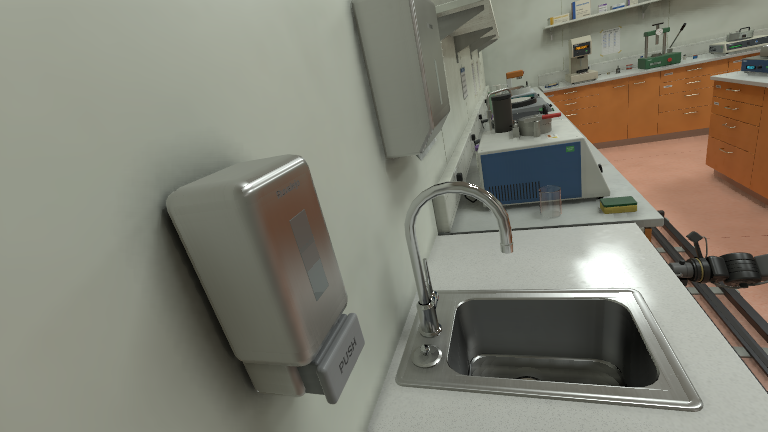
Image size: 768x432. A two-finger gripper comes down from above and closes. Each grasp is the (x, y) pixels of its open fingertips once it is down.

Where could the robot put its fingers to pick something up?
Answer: [[411, 320], [444, 313]]

